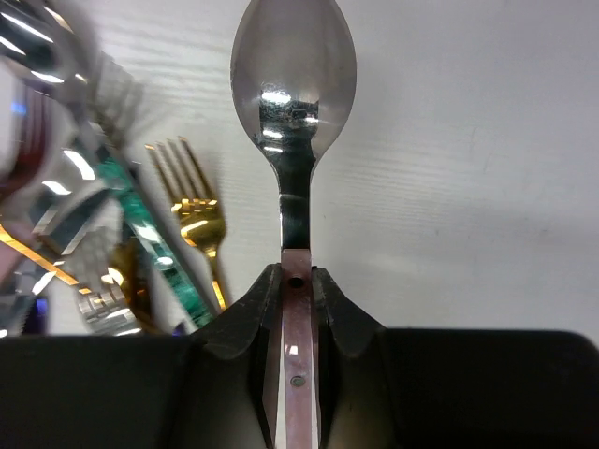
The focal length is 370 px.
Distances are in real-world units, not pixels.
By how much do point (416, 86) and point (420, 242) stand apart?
78 millimetres

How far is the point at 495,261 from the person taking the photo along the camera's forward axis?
19.4 centimetres

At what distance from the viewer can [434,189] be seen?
0.614 ft

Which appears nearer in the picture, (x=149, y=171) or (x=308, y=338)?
(x=308, y=338)

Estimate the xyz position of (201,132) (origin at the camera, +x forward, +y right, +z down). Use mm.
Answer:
(184, -47, -45)

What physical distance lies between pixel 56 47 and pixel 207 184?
3.69 inches

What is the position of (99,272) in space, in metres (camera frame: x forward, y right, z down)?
(0.197, -0.106, 0.027)

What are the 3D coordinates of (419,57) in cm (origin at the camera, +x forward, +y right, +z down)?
(17.5, 5.9, -7.9)

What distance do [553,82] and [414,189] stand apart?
3.26 inches

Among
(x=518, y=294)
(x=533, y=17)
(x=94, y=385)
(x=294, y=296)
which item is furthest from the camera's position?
(x=518, y=294)

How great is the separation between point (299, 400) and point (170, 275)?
3.59 inches

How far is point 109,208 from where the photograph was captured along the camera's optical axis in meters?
0.192

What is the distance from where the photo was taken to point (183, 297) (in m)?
0.194

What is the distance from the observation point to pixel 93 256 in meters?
0.196

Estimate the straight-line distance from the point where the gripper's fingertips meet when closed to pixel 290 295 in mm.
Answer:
12

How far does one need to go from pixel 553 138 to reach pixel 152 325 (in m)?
0.229

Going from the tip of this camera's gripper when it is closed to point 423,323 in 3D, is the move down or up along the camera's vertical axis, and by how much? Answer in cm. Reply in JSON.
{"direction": "down", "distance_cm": 3.4}

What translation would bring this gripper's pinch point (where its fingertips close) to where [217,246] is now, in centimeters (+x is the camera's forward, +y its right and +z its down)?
(4.5, -4.1, -0.8)

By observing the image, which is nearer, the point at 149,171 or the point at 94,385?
the point at 94,385

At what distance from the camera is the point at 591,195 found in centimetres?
18.6

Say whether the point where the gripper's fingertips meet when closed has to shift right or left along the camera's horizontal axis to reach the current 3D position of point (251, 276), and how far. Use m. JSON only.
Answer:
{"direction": "left", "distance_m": 0.024}

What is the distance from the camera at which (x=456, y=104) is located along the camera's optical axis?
179 mm

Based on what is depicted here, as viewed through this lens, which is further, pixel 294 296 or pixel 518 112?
pixel 518 112

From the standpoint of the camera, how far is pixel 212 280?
197 millimetres

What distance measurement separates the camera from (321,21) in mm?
128

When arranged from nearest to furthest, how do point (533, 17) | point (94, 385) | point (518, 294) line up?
point (94, 385) → point (533, 17) → point (518, 294)

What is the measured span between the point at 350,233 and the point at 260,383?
0.414 feet
